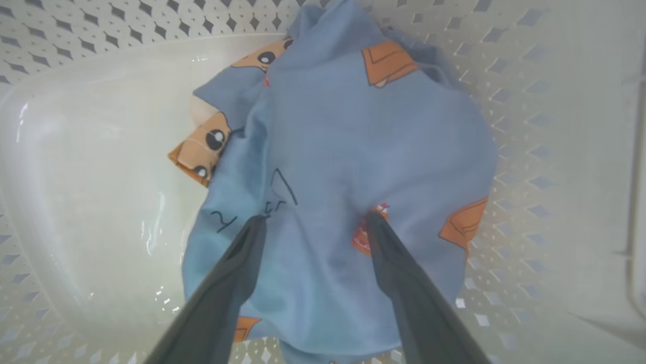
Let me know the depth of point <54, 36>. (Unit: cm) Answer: ~10.2 cm.
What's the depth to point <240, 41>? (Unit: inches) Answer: ~5.5 in.
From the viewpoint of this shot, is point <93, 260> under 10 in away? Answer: Yes.
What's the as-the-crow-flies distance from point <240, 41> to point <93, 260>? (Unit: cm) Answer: ~17.0 cm.
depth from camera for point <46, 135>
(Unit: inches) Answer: ~5.5 in.
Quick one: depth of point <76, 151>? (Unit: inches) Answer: ~5.9 in.
